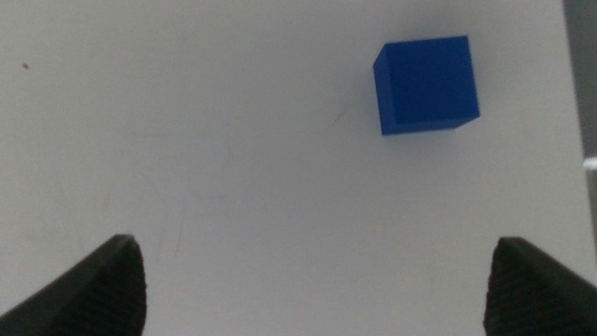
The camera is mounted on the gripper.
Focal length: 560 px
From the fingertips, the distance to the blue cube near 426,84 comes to 8.9 inches.
